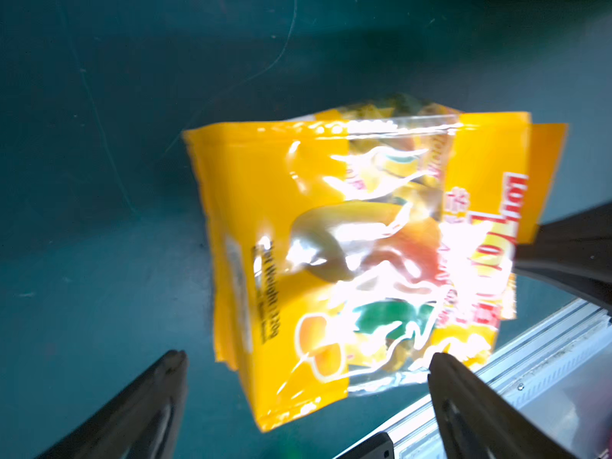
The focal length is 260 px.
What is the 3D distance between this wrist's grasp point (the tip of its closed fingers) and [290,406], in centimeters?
2.8

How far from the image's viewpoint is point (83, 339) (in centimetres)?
14.5

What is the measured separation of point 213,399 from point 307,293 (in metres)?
0.141

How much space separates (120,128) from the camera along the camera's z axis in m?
0.124

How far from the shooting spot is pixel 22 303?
0.429 ft

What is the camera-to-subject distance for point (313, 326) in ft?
0.340

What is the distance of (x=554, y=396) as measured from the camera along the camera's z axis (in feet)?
1.327

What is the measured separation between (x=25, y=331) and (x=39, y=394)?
37 millimetres

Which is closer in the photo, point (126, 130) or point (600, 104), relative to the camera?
point (126, 130)

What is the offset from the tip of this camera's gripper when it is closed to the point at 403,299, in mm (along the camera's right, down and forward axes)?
(43, -19, 19)

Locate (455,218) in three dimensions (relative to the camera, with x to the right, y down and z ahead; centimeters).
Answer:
(7.3, -0.5, 12.4)

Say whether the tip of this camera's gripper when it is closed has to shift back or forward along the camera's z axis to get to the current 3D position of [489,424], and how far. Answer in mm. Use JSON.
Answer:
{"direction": "back", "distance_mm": 31}

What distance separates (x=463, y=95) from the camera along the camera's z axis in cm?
18.9

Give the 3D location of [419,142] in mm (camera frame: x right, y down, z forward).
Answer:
(47, -34, 105)

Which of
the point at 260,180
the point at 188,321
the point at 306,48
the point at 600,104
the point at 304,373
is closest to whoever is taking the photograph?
the point at 260,180

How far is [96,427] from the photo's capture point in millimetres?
64

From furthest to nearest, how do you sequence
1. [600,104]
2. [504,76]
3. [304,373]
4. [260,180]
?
[600,104] > [504,76] > [304,373] > [260,180]

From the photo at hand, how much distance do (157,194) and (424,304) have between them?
14.6 centimetres

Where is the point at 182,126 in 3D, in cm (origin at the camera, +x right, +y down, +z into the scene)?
(-6.4, -5.0, 13.3)

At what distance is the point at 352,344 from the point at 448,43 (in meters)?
0.194

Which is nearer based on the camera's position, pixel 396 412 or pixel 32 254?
pixel 32 254

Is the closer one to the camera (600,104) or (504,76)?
(504,76)

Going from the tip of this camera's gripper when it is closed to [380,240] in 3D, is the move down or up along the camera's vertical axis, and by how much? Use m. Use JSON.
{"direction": "up", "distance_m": 0.044}

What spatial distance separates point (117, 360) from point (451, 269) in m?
0.194

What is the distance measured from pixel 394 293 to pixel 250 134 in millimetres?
85

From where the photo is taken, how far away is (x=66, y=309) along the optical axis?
13.8 centimetres

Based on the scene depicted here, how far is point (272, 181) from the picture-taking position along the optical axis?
3.48 inches
